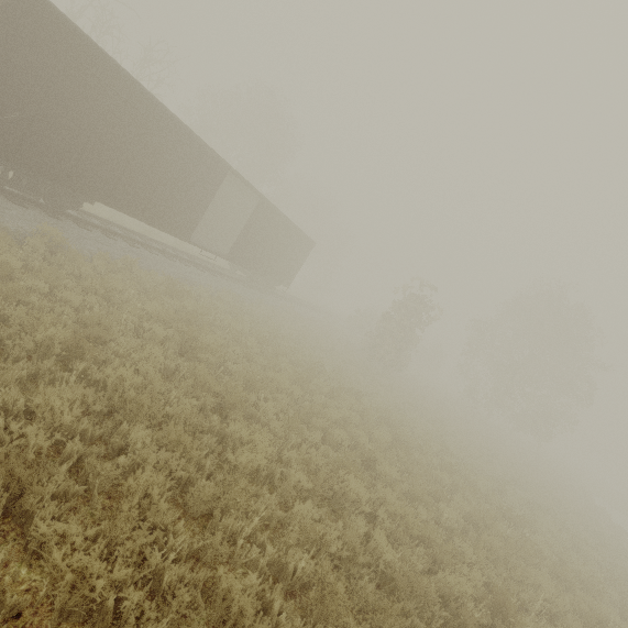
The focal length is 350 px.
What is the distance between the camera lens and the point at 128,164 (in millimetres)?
11330

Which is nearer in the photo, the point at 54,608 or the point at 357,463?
the point at 54,608

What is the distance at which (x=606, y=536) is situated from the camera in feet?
54.8

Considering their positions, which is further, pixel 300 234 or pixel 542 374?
pixel 542 374

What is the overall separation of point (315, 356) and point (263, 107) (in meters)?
29.5

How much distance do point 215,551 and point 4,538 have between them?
201 cm

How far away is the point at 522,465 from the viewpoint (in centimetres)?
2169

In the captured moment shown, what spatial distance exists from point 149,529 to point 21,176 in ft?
34.2

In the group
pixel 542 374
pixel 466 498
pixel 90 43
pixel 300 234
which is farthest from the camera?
pixel 542 374

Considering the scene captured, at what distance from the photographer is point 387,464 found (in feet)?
28.0

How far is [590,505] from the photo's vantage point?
2251 centimetres

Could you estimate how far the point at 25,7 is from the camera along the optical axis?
7.79 meters

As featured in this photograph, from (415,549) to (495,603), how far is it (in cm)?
146

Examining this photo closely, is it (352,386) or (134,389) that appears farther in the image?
(352,386)

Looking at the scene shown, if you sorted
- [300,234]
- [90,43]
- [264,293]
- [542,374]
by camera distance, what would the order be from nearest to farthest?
[90,43] < [300,234] < [264,293] < [542,374]

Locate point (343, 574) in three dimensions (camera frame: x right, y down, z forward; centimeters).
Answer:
(40, 353, 473)

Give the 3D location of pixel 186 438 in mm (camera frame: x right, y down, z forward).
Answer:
(-1746, 1702, 4817)

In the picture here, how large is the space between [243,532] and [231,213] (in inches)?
770

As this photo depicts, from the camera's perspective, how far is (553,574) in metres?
8.86

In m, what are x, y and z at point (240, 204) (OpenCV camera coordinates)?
(-4.47, -6.66, 21.45)

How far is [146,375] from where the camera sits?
6.58 metres

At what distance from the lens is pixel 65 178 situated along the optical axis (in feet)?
33.4
